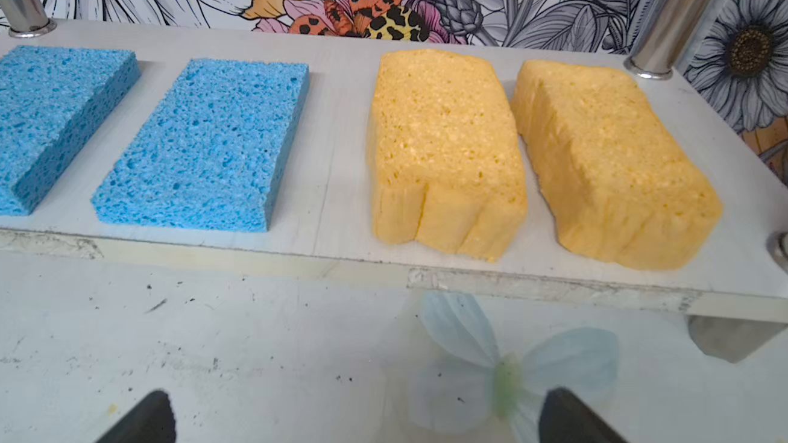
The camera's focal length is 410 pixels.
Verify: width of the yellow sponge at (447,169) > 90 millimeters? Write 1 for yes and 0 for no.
0
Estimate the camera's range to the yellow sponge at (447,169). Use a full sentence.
The distance from the camera to the yellow sponge at (447,169) is 15.8 centimeters.
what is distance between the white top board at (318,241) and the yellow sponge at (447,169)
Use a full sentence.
The actual distance between the white top board at (318,241) and the yellow sponge at (447,169) is close to 6.2 centimeters.
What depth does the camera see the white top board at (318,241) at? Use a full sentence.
The estimated depth of the white top board at (318,241) from the camera is 17.5 centimeters.
